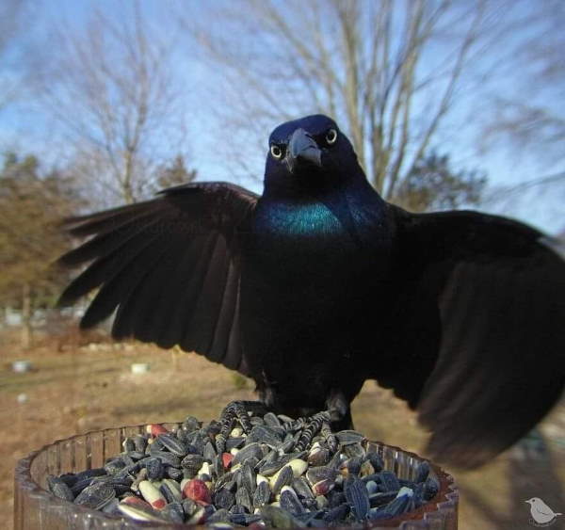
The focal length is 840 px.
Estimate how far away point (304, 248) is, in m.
0.315
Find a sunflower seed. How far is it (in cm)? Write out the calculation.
Position in the image: (357, 498)
Edges: (352, 477), (363, 520)
Size in the image = sqrt((363 - 352)^2 + (520 - 477)^2) = 44 px
Physical size: about 1.2 cm
Depth = focal length * physical size / size in the image = 840 * 1.2 / 44 = 22.9 cm
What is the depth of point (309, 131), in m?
0.316
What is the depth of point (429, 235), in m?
0.344
